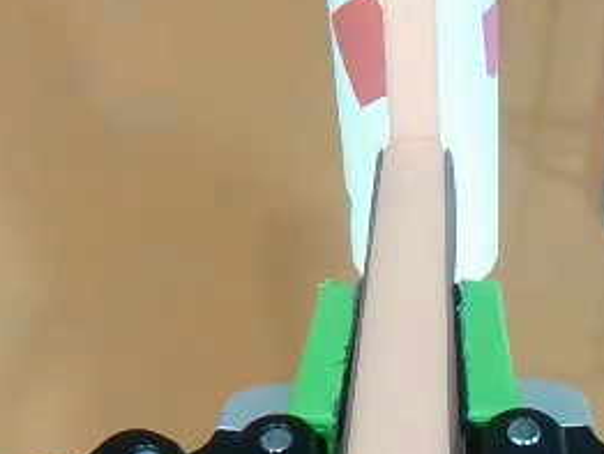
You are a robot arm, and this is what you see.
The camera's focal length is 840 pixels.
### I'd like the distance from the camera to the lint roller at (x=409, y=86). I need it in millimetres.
159 millimetres

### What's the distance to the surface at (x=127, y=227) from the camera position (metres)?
0.459 metres

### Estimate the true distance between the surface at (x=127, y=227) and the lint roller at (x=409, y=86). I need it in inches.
12.7 inches

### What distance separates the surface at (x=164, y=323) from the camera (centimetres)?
48.0 centimetres

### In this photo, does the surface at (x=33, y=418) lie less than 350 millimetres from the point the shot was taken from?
No

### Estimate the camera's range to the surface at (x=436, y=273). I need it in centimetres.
13.3 centimetres

